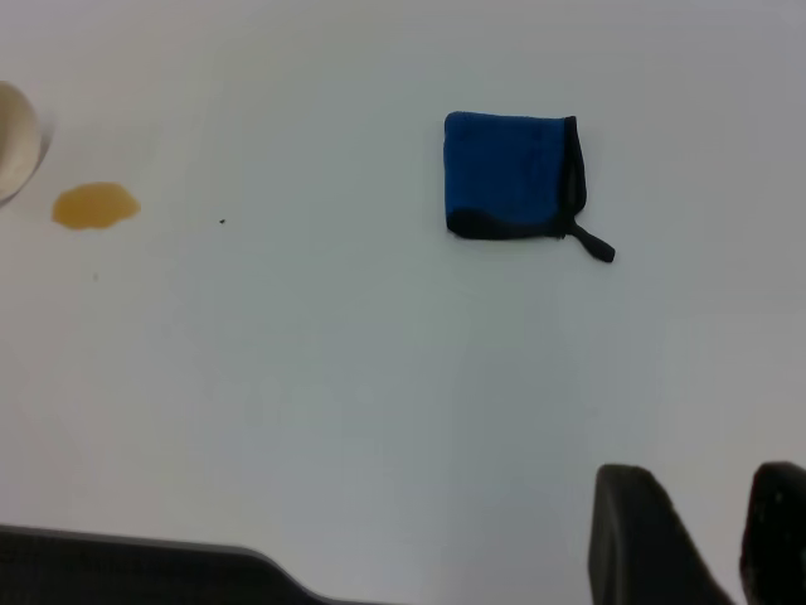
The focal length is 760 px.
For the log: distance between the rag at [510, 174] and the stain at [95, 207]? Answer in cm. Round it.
32 cm
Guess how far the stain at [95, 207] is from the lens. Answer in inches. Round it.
23 in
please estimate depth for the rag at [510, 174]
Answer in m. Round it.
0.60 m
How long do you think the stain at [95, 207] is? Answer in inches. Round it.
3 in
